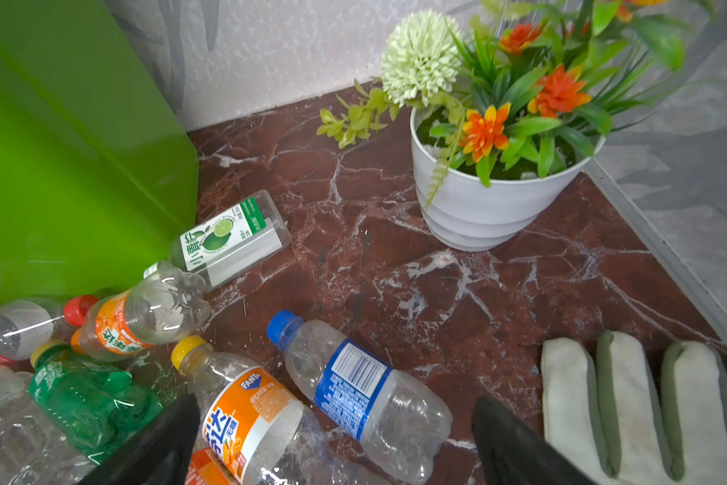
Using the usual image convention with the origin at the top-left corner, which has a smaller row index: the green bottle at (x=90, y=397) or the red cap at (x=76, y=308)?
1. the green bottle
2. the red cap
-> 2
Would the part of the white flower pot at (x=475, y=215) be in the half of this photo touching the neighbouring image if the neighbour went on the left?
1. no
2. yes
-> 1
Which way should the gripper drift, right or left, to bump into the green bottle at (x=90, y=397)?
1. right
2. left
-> 2
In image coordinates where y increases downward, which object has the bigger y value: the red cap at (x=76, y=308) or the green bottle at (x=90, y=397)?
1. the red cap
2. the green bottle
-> 2
